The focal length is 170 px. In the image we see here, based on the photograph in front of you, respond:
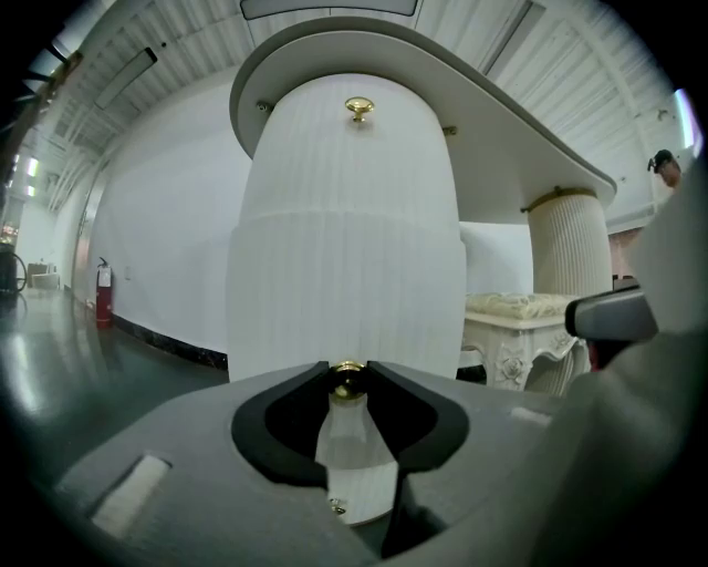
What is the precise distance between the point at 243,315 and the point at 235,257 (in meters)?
0.053

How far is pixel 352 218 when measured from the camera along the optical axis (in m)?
0.127

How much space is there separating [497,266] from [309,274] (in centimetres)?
94.6

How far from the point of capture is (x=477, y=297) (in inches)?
9.60

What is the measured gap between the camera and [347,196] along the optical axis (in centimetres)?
12.8

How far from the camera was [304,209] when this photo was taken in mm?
127

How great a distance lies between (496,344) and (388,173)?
0.249m

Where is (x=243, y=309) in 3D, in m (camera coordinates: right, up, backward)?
(-0.093, -0.025, -0.128)

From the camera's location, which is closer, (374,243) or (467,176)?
(374,243)

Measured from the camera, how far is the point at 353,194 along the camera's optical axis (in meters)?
0.129

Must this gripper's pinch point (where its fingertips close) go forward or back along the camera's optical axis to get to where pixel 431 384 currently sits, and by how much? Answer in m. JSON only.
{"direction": "back", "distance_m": 0.038}

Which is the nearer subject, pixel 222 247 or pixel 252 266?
pixel 252 266

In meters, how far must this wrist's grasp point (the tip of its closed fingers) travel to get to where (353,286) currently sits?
0.052

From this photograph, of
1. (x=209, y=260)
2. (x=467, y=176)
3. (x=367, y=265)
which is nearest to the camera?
(x=367, y=265)

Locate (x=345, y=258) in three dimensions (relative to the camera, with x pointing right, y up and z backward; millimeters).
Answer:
(-4, 17, -125)

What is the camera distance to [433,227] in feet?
0.442

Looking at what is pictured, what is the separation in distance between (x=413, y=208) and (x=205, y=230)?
0.915 meters

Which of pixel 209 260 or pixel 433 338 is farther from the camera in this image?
pixel 209 260

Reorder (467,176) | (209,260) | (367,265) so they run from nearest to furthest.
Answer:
(367,265) < (467,176) < (209,260)

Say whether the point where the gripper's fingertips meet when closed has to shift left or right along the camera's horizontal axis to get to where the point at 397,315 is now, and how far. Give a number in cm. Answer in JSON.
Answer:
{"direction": "right", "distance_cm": 2.8}

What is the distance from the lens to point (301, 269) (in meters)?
0.124

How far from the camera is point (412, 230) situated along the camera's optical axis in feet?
0.429

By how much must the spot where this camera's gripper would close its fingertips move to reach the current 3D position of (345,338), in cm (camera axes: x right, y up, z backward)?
(-1.2, 1.0, -1.2)

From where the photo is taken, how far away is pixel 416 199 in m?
0.135

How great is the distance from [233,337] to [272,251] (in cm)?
8.7

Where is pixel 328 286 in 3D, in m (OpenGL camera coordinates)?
(-0.018, -0.004, -0.124)

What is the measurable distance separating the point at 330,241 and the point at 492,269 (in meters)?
0.901
